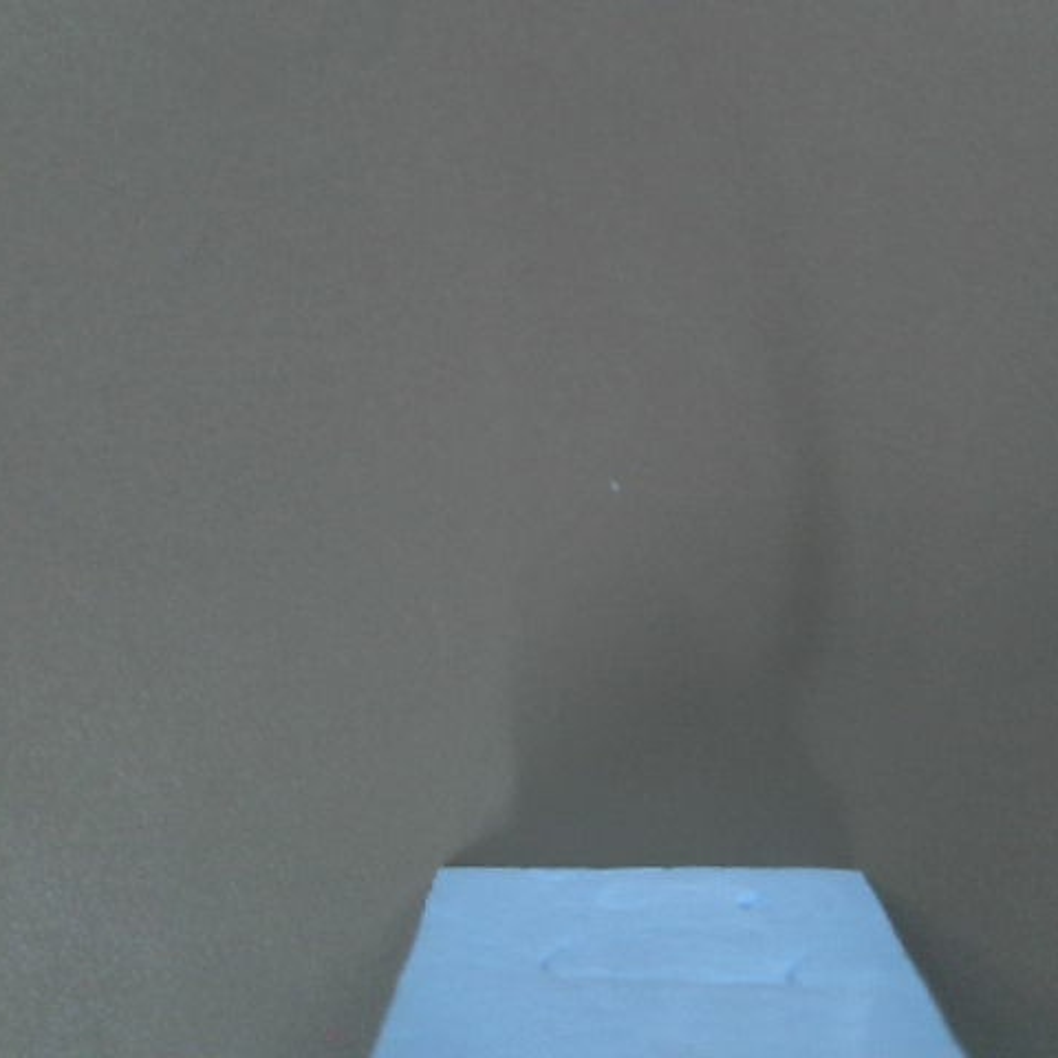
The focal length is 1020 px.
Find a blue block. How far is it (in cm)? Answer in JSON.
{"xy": [664, 959], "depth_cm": 12.1}
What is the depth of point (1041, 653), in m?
0.149
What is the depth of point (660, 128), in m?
0.143
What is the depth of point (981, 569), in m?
0.148
